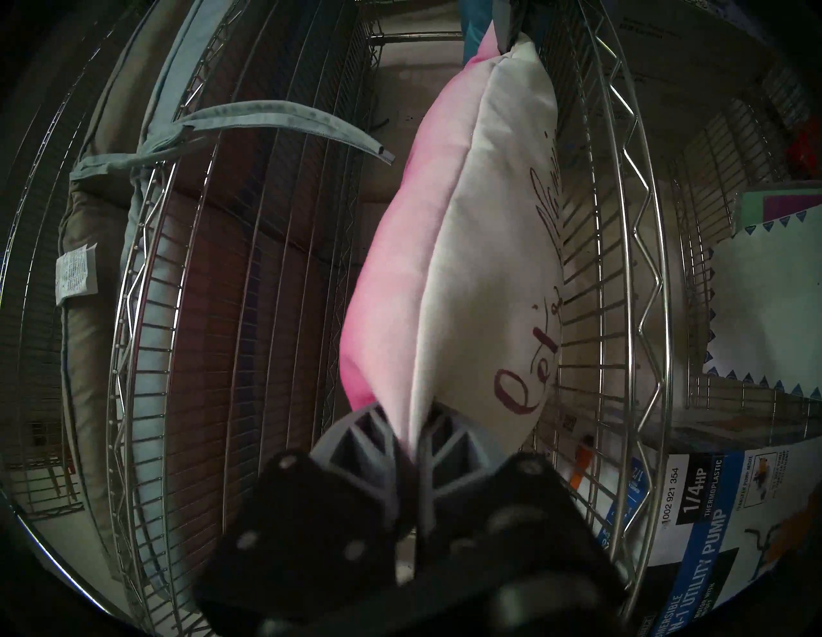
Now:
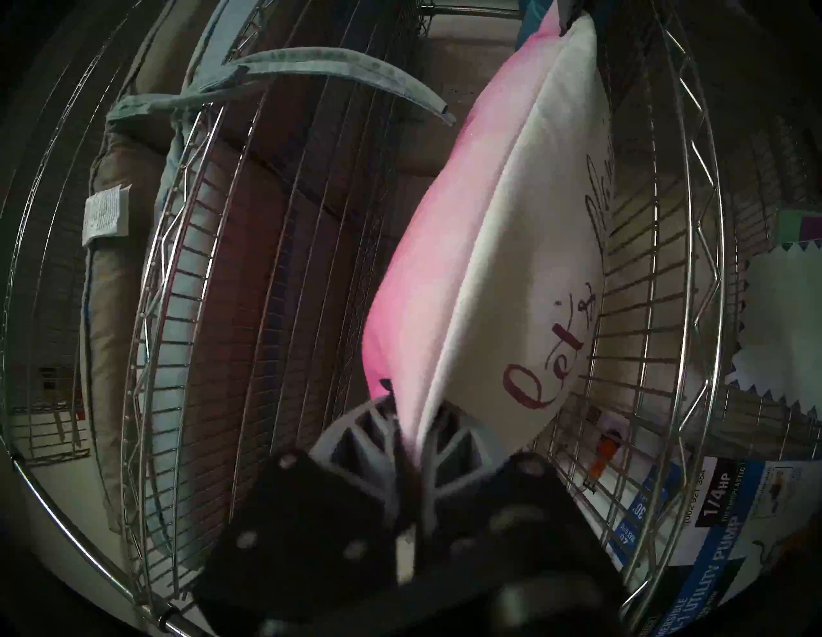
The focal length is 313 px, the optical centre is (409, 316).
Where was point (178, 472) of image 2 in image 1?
[166, 520]
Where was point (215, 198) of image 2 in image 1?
[176, 251]
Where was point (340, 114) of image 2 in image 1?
[296, 153]
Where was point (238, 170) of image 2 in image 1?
[196, 221]
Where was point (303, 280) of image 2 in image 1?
[274, 318]
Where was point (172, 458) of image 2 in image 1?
[159, 507]
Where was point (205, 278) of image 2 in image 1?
[172, 329]
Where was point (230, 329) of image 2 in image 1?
[202, 376]
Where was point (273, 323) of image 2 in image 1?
[246, 364]
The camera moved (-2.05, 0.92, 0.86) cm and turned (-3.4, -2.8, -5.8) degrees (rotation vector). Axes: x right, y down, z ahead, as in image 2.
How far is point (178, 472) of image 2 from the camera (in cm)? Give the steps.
Match in image 1: (166, 520)
Lens distortion: too large to triangulate
Estimated depth ≈ 26.1 cm
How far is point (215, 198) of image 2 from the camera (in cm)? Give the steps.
Match in image 1: (176, 251)
Lens distortion: too large to triangulate
Estimated depth ≈ 26.4 cm
